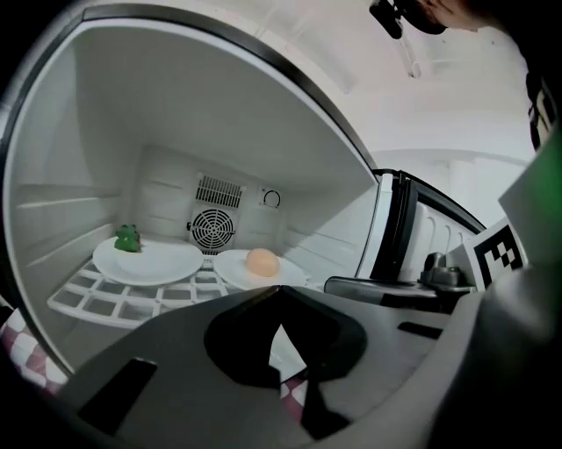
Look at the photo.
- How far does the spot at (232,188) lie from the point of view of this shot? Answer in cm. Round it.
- approx. 26 cm
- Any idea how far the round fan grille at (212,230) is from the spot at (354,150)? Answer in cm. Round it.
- approx. 27 cm
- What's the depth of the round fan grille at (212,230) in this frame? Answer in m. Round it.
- approx. 0.24 m
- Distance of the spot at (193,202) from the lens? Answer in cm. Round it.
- approx. 22 cm
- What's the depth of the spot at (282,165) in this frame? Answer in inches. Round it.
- approx. 8 in
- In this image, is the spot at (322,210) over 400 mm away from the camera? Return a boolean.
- false
